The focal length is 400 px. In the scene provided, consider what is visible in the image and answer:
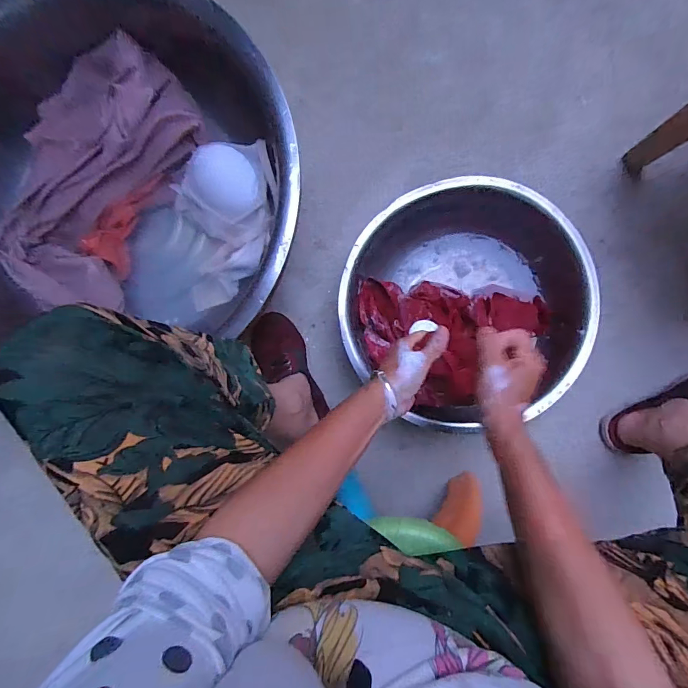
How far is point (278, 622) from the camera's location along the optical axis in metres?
0.282

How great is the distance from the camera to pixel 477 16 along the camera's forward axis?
682mm

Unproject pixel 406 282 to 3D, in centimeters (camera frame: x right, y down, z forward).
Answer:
(10.6, -10.3, 68.4)

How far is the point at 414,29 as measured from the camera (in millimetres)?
684

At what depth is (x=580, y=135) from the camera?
662 mm

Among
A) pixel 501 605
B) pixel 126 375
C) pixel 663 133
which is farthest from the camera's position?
pixel 663 133

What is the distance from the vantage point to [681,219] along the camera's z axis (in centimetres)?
65.4

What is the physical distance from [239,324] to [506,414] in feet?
1.096

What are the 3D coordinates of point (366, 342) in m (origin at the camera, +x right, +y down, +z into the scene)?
(0.035, -0.001, 0.637)

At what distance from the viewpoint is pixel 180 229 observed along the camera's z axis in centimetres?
65.0

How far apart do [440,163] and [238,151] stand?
340mm

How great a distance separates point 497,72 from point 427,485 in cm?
71.6

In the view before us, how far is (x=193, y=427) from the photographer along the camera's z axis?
1.054ft

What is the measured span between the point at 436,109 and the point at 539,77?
17.5 cm

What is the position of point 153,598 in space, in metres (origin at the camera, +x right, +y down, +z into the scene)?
(-0.112, 0.150, 0.233)

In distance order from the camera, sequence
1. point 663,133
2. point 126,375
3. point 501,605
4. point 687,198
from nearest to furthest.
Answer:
point 126,375, point 501,605, point 663,133, point 687,198

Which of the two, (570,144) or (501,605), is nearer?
(501,605)

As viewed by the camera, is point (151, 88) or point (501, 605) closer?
point (501, 605)

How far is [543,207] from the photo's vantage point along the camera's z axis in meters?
0.575

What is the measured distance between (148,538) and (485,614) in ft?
0.906

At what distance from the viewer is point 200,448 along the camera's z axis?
0.324 m

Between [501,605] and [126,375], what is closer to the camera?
[126,375]

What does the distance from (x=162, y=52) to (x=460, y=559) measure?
0.775 m
